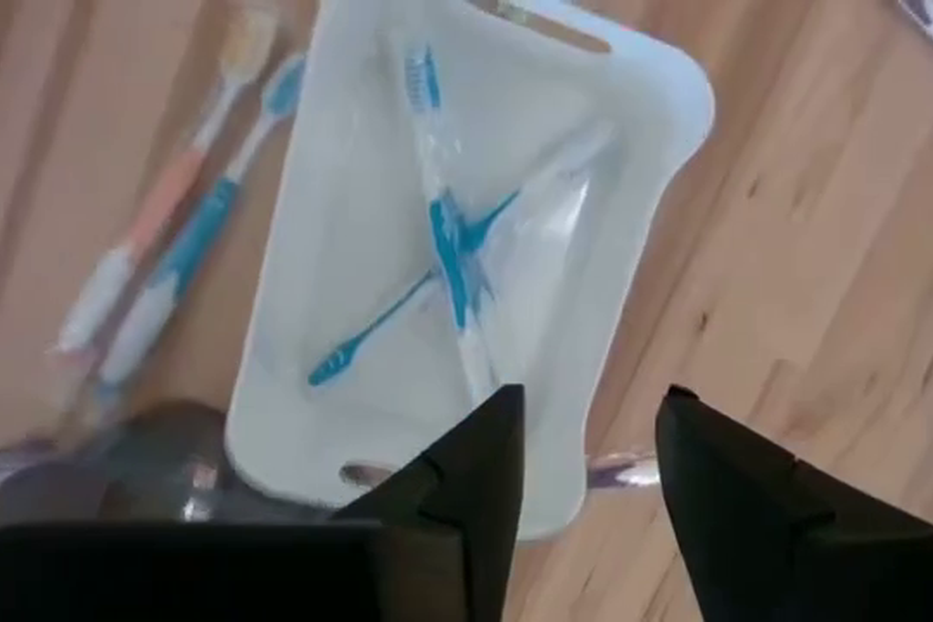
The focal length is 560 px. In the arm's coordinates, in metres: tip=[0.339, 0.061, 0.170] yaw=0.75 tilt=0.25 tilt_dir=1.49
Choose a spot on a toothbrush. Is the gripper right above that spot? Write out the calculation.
Toothbrush: pixel (180, 261)
Spot straight below the gripper: (495, 285)
Error right in the picture ≈ -0.144 m
Error up in the picture ≈ 0.014 m
Picture right, in the arm's axes = (cos(yaw), sin(yaw)) = (cos(0.75), sin(0.75)) = (0.732, 0.682)
Picture up, in the arm's axes = (-sin(yaw), cos(yaw)) = (-0.682, 0.732)
Move = error right × picture right + error up × picture up = -0.144 × (0.732, 0.682) + 0.014 × (-0.682, 0.732) = (-0.115, -0.088) m
New position = tip + move = (0.339, 0.061) + (-0.115, -0.088) = (0.224, -0.027) m
Length of the move = √((-0.115)² + (-0.088)²) = 0.145 m
Lined up (within 0.02 m)? 0.145 ≥ 0.02, so no
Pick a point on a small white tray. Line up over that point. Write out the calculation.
Small white tray: pixel (526, 83)
Spot straight below the gripper: (495, 285)
Error right in the picture ≈ 0.014 m
Error up in the picture ≈ 0.094 m
Picture right, in the arm's axes = (cos(yaw), sin(yaw)) = (cos(0.75), sin(0.75)) = (0.732, 0.682)
Picture up, in the arm's axes = (-sin(yaw), cos(yaw)) = (-0.682, 0.732)
Move = error right × picture right + error up × picture up = 0.014 × (0.732, 0.682) + 0.094 × (-0.682, 0.732) = (-0.054, 0.078) m
New position = tip + move = (0.339, 0.061) + (-0.054, 0.078) = (0.285, 0.139) m
Length of the move = √((-0.054)² + 0.078²) = 0.095 m
Lined up before the move (within 0.02 m)? 0.095 ≥ 0.02, so no
